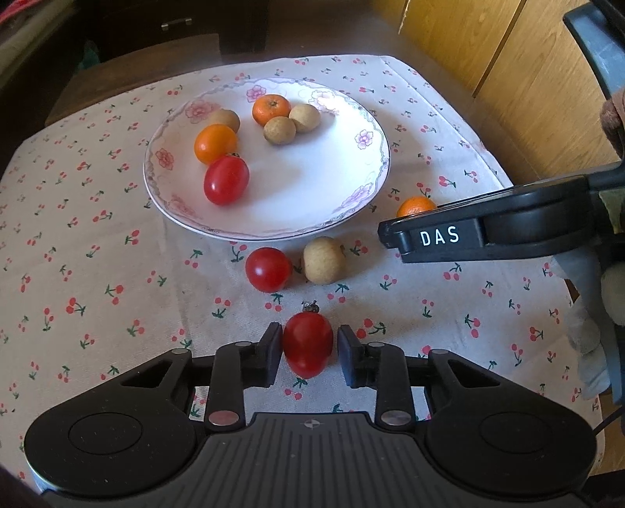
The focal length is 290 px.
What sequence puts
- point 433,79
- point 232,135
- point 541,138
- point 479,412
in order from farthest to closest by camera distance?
point 433,79
point 541,138
point 232,135
point 479,412

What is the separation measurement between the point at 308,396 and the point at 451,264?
14.3 centimetres

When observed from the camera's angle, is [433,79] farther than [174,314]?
Yes

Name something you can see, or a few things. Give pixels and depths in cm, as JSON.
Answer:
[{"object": "red cherry tomato", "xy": [307, 352], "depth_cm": 14.2}, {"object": "longan", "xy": [324, 260], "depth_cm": 17.4}, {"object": "flowered white plate", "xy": [312, 188], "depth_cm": 21.7}]

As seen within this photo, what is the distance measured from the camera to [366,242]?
0.208m

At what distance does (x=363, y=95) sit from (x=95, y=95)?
0.366 m

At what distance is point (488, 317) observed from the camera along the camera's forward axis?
192mm

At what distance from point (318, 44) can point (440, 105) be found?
0.835 meters

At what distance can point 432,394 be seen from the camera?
0.084 metres

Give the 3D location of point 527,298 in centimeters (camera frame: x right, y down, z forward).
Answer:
(18.6, 2.9, 20.1)

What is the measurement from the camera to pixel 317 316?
0.489ft

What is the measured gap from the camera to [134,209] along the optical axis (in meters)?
0.201

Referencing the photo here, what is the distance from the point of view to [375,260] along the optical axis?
203 mm

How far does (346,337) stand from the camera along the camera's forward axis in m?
0.127

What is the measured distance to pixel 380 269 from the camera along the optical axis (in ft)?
0.659

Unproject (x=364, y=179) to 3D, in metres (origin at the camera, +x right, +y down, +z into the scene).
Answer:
(0.038, -0.061, 0.204)

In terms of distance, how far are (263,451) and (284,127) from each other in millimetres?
225

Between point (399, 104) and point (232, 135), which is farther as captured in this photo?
point (399, 104)
